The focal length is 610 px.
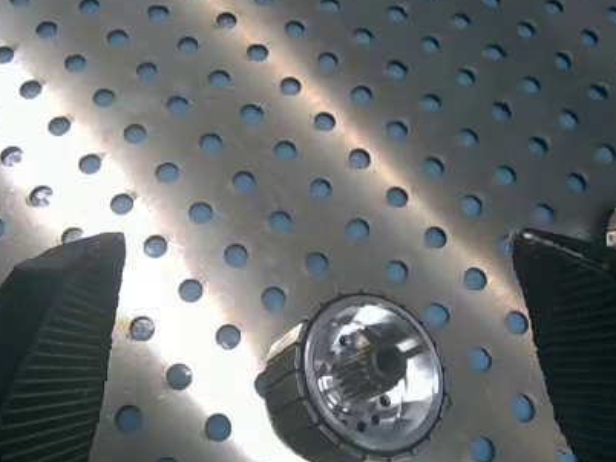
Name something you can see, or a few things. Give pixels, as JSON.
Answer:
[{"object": "metal rollers", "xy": [356, 377]}]

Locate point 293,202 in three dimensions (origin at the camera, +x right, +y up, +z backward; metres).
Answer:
(-0.006, 0.011, -0.227)

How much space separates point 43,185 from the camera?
212 millimetres

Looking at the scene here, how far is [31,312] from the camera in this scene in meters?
0.071

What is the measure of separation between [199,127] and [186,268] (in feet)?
0.183

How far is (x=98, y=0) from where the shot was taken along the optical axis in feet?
0.787

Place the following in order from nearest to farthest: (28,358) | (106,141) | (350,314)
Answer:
(28,358) → (350,314) → (106,141)

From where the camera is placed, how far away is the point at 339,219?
8.98 inches

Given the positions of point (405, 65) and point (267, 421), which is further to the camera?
point (405, 65)

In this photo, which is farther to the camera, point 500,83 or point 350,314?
point 500,83

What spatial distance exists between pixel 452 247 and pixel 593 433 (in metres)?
0.150

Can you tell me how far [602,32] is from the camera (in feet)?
0.920

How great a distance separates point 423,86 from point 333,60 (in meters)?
0.039

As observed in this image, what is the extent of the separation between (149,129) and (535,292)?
16.5 cm

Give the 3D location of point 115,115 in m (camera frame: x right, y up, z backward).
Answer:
(-0.074, 0.044, -0.225)

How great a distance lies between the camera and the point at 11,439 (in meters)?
0.062

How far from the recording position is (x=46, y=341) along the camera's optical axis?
0.070m

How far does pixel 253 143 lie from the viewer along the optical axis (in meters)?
0.232
